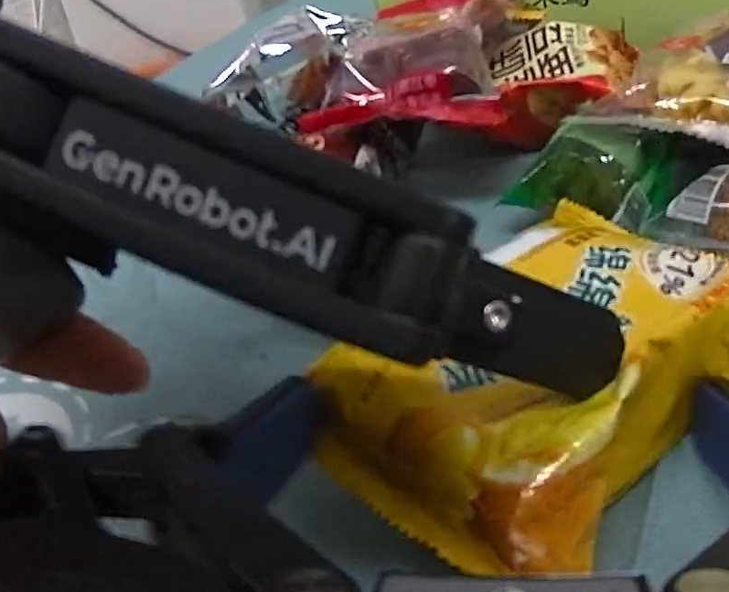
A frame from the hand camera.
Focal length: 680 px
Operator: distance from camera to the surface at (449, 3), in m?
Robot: Its depth is about 0.281 m.
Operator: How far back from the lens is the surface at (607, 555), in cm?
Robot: Close to 13.4 cm.
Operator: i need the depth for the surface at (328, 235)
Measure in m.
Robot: Estimated at 0.084 m.
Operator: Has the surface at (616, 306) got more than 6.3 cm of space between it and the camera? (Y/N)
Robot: Y
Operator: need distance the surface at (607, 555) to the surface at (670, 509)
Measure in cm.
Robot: Roughly 1.8 cm.
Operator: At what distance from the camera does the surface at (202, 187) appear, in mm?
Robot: Somewhere near 83 mm.
